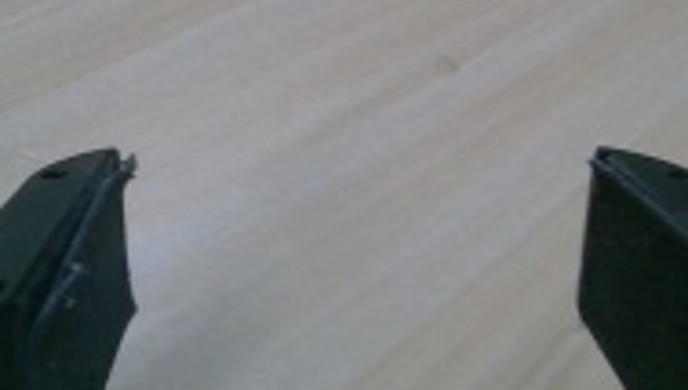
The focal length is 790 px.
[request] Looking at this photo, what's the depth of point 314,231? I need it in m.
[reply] Approximately 0.168 m.
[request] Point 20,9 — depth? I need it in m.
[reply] Approximately 0.170 m.
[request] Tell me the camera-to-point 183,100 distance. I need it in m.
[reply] Approximately 0.173 m.
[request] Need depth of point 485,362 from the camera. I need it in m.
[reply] Approximately 0.167 m.
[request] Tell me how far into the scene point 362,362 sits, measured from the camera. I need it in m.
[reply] Approximately 0.158 m.
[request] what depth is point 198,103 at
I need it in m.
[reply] Approximately 0.174 m.
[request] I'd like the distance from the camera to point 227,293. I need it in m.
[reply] Approximately 0.155 m.
